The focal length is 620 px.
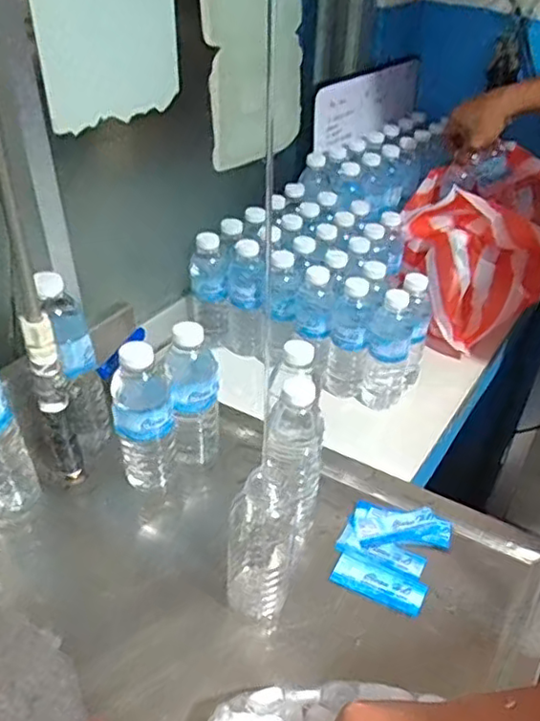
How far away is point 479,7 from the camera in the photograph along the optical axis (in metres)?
1.222

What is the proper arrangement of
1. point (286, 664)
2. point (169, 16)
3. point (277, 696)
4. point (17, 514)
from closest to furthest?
point (277, 696)
point (286, 664)
point (17, 514)
point (169, 16)

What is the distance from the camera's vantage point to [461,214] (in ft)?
3.188

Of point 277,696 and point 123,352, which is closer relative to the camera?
point 277,696

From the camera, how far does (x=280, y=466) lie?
613mm

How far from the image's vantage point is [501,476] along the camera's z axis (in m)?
1.703

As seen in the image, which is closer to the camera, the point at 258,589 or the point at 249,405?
the point at 258,589

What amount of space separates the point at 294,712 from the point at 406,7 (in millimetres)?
1144

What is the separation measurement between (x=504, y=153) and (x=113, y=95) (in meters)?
0.609

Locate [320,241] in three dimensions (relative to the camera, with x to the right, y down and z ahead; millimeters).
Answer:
(78, -163, 939)

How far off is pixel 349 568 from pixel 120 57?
0.614 metres

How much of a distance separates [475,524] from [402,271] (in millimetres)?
500

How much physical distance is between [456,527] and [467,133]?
0.679m

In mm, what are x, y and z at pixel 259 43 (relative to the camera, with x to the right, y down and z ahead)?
(-8, -421, 942)

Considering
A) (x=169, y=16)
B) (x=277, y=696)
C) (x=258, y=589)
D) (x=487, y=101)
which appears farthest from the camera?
(x=487, y=101)

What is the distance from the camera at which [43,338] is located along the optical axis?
0.607 meters

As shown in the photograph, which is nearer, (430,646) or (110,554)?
(430,646)

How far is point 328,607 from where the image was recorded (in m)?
0.576

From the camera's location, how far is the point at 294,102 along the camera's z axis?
1.079 m

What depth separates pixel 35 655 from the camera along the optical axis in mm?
356

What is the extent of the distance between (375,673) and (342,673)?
30 mm

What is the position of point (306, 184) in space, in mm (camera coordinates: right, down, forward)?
(67, -286, 1116)

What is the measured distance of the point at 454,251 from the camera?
0.963m
